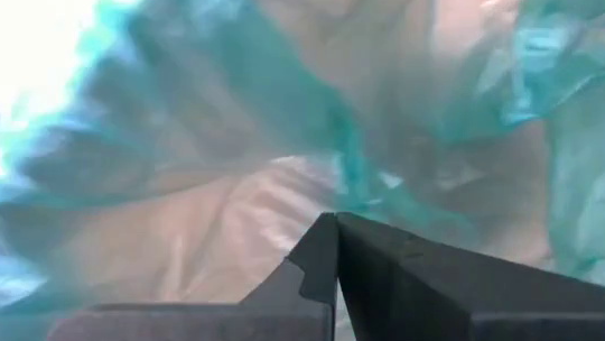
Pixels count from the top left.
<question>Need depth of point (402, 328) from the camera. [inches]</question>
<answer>2.5 in from the camera.</answer>
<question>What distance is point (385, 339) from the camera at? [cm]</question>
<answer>Roughly 7.2 cm from the viewpoint.</answer>
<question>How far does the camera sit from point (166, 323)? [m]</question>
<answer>It's roughly 0.038 m from the lens.</answer>
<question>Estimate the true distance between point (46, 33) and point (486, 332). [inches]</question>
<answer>About 16.5 in, straight-line.</answer>
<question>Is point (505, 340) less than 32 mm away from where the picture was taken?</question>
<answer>nope</answer>
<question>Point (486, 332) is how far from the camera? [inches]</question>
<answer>Roughly 1.7 in.</answer>
